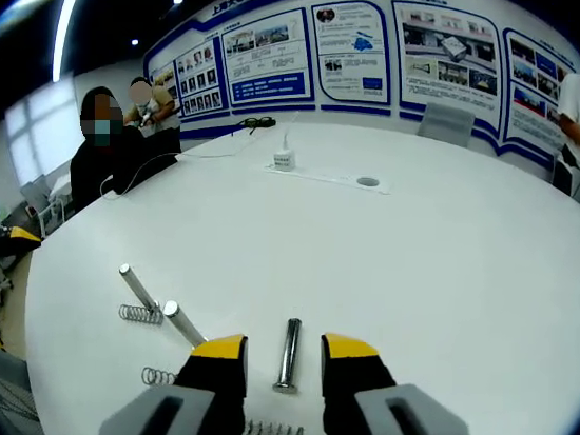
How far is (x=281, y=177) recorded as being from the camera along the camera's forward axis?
1.389 feet

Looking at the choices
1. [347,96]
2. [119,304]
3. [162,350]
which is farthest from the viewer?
[347,96]

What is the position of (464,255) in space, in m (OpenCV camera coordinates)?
(0.210, 0.041, 0.203)

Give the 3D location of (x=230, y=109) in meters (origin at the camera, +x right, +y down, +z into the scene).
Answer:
(-0.783, -1.465, 2.640)

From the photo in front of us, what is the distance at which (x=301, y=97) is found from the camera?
2.075 meters

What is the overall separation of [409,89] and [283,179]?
1.815 meters

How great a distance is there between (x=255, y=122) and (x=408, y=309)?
97.2cm

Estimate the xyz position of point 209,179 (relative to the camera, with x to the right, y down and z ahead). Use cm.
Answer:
(-17.6, -8.5, 45.9)

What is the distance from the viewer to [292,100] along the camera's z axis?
2.151 m

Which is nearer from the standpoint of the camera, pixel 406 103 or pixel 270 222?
pixel 270 222

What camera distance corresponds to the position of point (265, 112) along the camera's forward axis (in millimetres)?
2413

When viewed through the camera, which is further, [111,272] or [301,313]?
[111,272]

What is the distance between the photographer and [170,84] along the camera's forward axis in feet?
9.620

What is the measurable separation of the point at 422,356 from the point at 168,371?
0.658ft

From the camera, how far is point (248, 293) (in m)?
0.195

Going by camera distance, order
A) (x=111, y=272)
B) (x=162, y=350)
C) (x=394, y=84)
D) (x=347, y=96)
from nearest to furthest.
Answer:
(x=162, y=350) → (x=111, y=272) → (x=394, y=84) → (x=347, y=96)

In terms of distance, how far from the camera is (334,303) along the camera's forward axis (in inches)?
6.99

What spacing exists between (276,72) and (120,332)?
2.533 metres

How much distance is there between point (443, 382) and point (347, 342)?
0.108m

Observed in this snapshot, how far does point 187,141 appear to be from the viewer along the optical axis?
352.5cm

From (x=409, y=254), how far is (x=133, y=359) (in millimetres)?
298

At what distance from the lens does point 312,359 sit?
13.6cm

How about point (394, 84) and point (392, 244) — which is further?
point (394, 84)
